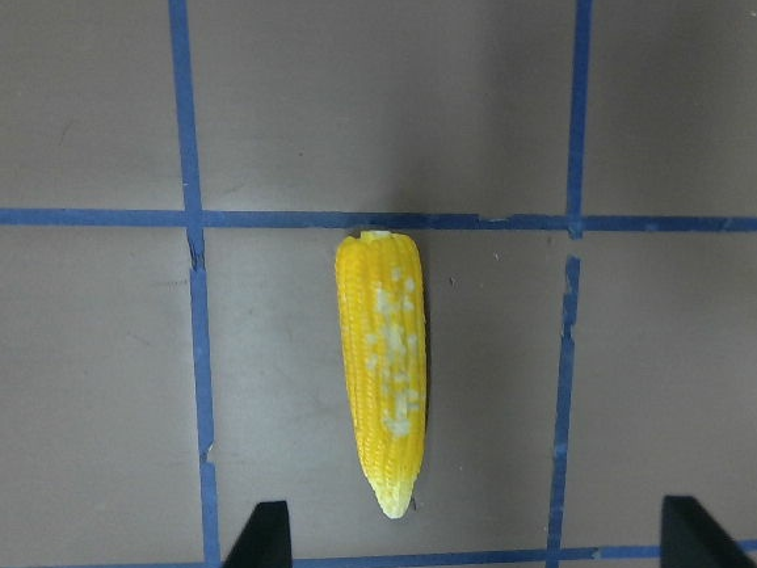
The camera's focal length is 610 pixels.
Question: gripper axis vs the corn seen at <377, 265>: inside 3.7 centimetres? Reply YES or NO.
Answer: NO

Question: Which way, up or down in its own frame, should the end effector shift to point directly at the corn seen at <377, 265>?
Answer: up

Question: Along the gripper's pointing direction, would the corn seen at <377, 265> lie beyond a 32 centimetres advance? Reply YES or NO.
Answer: NO

